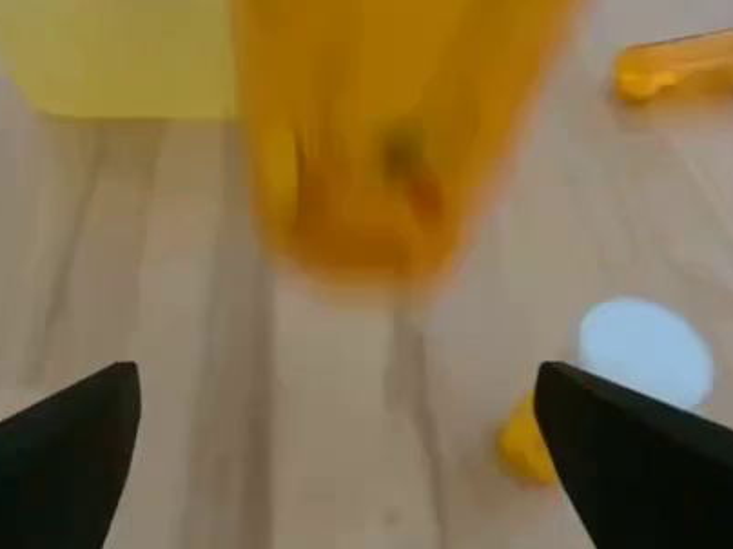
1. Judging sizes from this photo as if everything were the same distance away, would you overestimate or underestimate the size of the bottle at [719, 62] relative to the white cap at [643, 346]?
Underestimate.
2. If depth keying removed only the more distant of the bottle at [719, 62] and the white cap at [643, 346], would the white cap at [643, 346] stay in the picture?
Yes.
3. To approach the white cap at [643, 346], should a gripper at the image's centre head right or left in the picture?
Right.
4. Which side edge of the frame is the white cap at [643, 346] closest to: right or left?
Right.
